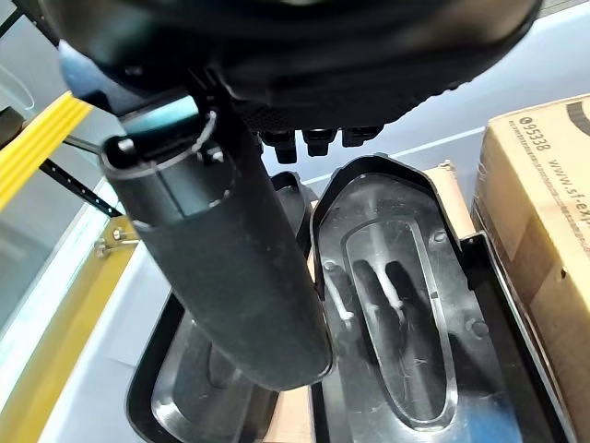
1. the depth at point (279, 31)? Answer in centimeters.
4.6cm
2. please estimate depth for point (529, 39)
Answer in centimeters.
22.5cm
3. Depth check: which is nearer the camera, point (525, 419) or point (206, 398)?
point (525, 419)
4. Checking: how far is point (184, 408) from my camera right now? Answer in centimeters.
23.1cm
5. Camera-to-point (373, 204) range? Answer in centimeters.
26.8cm
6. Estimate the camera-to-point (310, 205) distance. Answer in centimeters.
30.8cm
